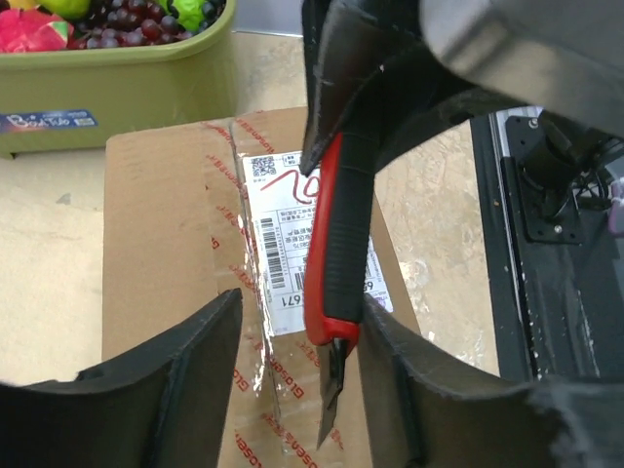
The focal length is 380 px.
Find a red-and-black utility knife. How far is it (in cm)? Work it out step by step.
Position in the image: (338, 244)
Edge pixels: (305, 276), (364, 282)
Span in pixels = √((364 - 305)² + (282 - 276)²) = 59 px
Actual span ≈ 2.0 cm
Depth = focal length × actual span / span in pixels = 380 × 2.0 / 59 = 12.9 cm
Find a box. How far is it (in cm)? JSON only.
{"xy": [182, 244], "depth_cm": 24.2}
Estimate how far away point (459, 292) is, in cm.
43.9
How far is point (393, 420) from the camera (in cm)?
7.6
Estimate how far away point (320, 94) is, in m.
0.129
